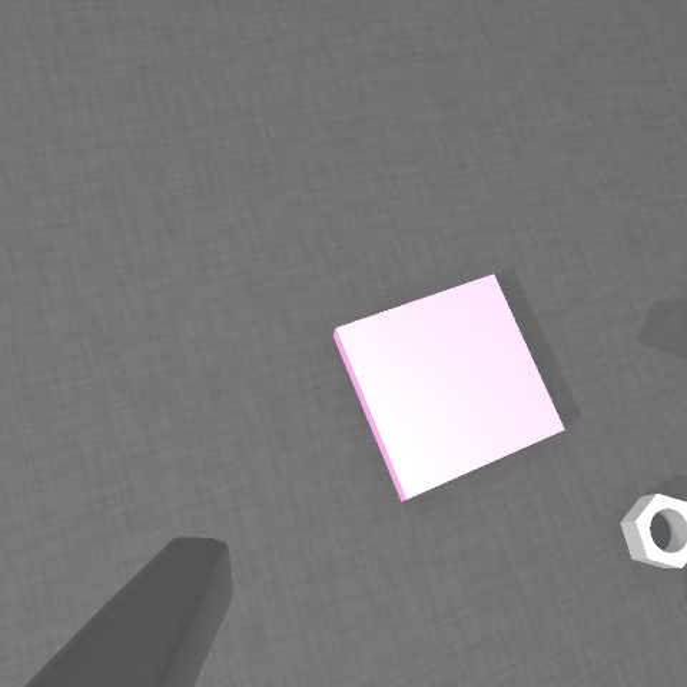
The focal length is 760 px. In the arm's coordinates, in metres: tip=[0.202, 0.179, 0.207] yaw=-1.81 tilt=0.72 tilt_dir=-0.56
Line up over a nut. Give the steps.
Nut: pixel (677, 525)
Going straight down, the gripper lands at: (349, 569)
Gap right in the image ~ 0.099 m
Gap up in the image ~ 0.014 m
Image right, in the arm's axes = (cos(yaw), sin(yaw)) = (cos(-1.81), sin(-1.81)) = (-0.237, -0.972)
Image up, in the arm's axes = (-sin(yaw), cos(yaw)) = (0.972, -0.237)
Move = gap right * image right + gap up * image up = 0.099 * (-0.237, -0.972) + 0.014 * (0.972, -0.237) = (-0.010, -0.100) m
New position = tip + move = (0.202, 0.179) + (-0.010, -0.100) = (0.192, 0.079) m
Length of the move = sqrt((-0.010)**2 + (-0.100)**2) = 0.100 m
Lined up before the move (within 0.02 m)? 0.100 >= 0.02, so no
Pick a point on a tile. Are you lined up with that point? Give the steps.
Tile: pixel (447, 384)
Going straight down, the gripper lands at: (349, 569)
Gap right in the image ~ 0.025 m
Gap up in the image ~ 0.052 m
Image right, in the arm's axes = (cos(yaw), sin(yaw)) = (cos(-1.81), sin(-1.81)) = (-0.237, -0.972)
Image up, in the arm's axes = (-sin(yaw), cos(yaw)) = (0.972, -0.237)
Move = gap right * image right + gap up * image up = 0.025 * (-0.237, -0.972) + 0.052 * (0.972, -0.237) = (0.045, -0.037) m
New position = tip + move = (0.202, 0.179) + (0.045, -0.037) = (0.247, 0.142) m
Length of the move = sqrt(0.045**2 + (-0.037)**2) = 0.058 m
Lined up (within 0.02 m)? 0.058 >= 0.02, so no
